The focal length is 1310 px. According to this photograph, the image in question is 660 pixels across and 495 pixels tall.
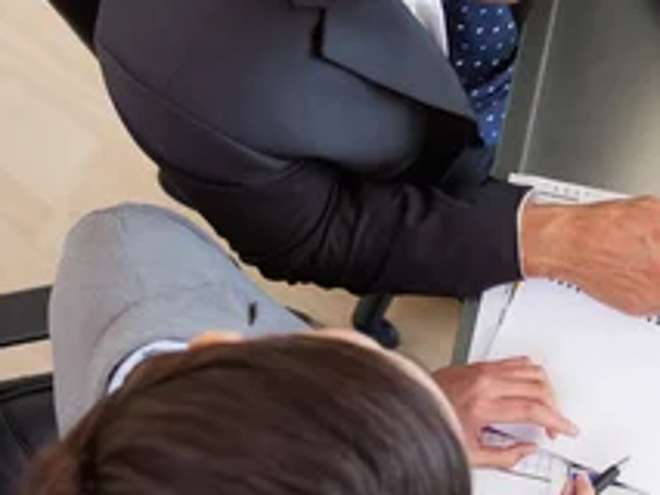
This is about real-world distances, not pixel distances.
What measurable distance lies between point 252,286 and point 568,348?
275 mm

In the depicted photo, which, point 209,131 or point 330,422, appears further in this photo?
point 209,131

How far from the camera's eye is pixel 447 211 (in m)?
1.12

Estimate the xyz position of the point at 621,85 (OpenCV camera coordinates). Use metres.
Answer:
(0.26, -0.15, 1.14)

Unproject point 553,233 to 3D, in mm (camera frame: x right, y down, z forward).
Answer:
(185, -12, 1069)

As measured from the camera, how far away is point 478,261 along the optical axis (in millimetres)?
1096

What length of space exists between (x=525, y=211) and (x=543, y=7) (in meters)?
0.21

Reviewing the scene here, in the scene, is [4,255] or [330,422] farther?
[4,255]

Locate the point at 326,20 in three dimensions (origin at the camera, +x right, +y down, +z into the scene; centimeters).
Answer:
(0, -18, 105)

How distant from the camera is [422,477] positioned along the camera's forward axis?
76cm

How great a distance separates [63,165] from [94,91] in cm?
13

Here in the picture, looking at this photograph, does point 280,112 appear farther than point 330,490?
Yes

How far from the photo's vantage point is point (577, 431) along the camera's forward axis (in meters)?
1.02

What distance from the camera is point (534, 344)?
3.53 ft

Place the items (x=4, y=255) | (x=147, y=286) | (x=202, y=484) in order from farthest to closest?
(x=4, y=255)
(x=147, y=286)
(x=202, y=484)

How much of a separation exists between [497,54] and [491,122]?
0.40 ft

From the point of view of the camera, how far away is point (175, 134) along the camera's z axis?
1.09 metres

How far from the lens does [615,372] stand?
3.42 feet

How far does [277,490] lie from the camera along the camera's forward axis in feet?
2.35

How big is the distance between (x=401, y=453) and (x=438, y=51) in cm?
46

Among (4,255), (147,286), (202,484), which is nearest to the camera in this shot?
(202,484)

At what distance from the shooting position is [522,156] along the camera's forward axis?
3.72 ft

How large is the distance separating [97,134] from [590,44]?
113cm
